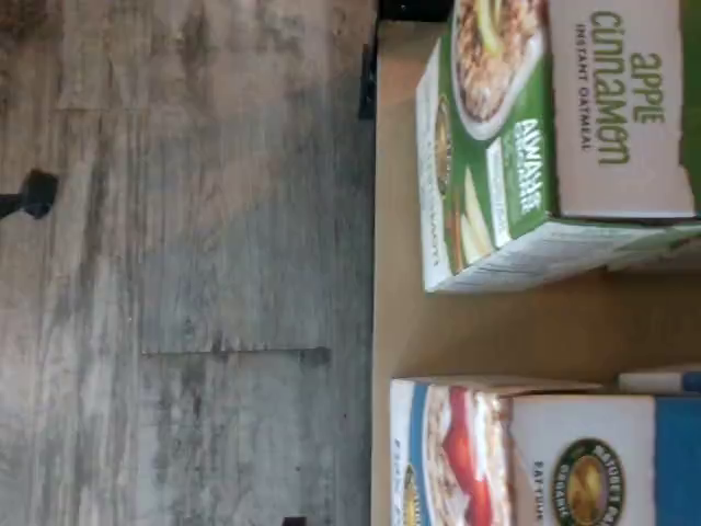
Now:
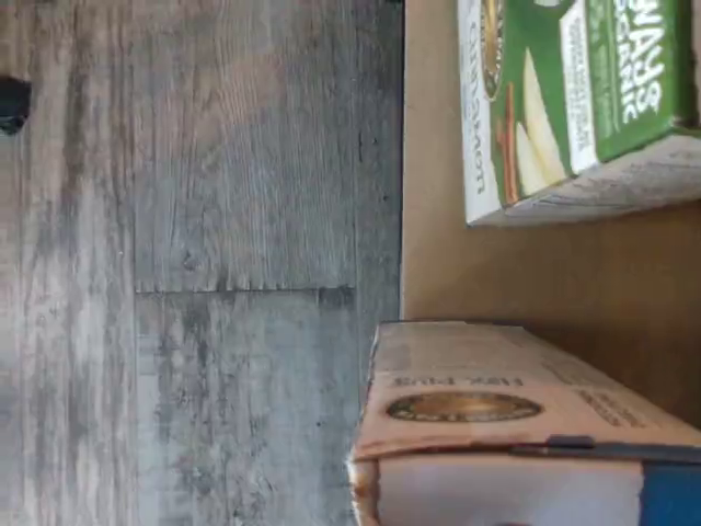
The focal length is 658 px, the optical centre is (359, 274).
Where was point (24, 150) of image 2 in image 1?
[49, 232]
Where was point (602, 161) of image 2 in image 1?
[513, 239]
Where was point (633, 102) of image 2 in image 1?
[526, 203]
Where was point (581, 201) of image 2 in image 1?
[505, 267]
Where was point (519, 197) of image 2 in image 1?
[464, 266]
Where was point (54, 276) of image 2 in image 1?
[69, 340]
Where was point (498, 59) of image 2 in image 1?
[448, 170]
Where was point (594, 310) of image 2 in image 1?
[526, 363]
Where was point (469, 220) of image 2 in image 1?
[427, 287]
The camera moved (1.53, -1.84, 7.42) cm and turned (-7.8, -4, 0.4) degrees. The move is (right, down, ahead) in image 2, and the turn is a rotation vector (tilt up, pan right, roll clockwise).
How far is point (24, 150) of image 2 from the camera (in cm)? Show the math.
Match in image 1: (49, 232)
Lens distortion: small
With the camera's turn undone = (49, 232) rotated by (7.8, 4, -0.4) degrees = (98, 145)
Shift in x = 98 − 24 = 74 px
Pixels from centre = 98 − 359 = -261 px
Depth = (focal length × move right − pixels from centre × move ahead) ÷ shift = (658 × 1.53 − (-261) × 7.42) ÷ 74 = (1006.74 − (-1936.62)) ÷ 74 = 2943.36 ÷ 74 = 39.8 cm
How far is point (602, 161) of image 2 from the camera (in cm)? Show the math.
Match in image 1: (513, 239)
Lens distortion: small
With the camera's turn undone = (513, 239) rotated by (7.8, 4, -0.4) degrees = (565, 145)
Shift in x = 565 − 602 = -37 px
Pixels from centre = 565 − 359 = 206 px
Depth = (focal length × move right − pixels from centre × move ahead) ÷ shift = (658 × 1.53 − 206 × 7.42) ÷ (-37) = (1006.74 − 1528.52) ÷ (-37) = -521.78 ÷ (-37) = 14.1 cm
